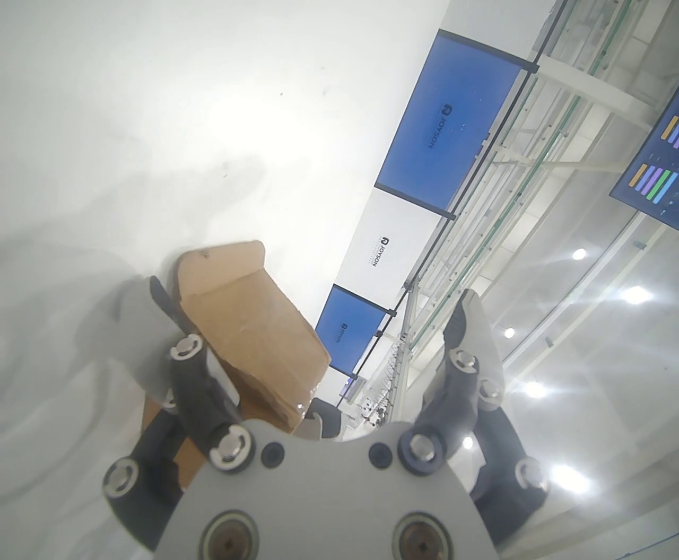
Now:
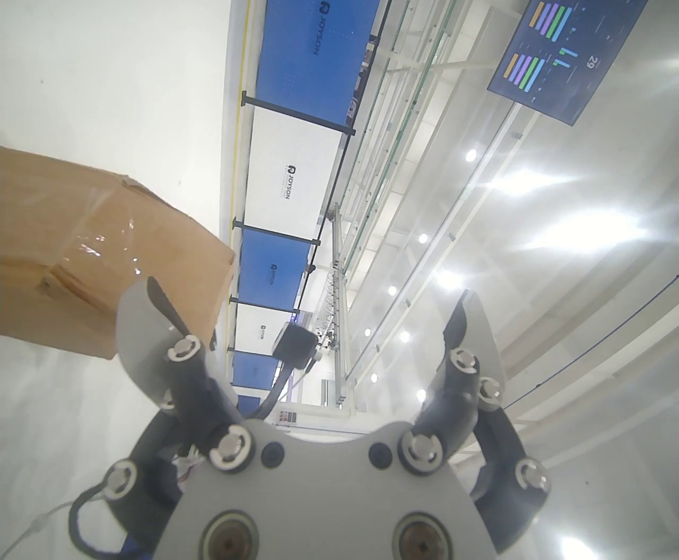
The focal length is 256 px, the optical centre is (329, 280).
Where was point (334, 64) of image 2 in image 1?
[445, 156]
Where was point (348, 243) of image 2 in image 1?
[422, 318]
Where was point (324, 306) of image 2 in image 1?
[381, 377]
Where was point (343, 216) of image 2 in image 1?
[421, 289]
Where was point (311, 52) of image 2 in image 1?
[424, 144]
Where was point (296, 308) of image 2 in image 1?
[354, 373]
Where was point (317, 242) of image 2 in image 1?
[393, 312]
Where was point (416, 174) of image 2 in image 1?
[512, 263]
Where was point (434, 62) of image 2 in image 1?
[545, 159]
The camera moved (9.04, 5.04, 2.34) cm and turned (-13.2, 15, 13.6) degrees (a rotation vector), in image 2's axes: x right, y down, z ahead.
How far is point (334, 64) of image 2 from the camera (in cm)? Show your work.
Same point in image 1: (445, 156)
Lens distortion: too large to triangulate
Depth ≈ 236.1 cm
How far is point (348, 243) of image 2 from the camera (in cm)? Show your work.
Same point in image 1: (422, 318)
Lens distortion: small
Corrected for the turn = (422, 318) rotated by (13.2, -15, -13.6) degrees = (351, 244)
Disparity in x = 351 - 348 = 3 px, too small to triangulate
Depth ≈ 609.5 cm
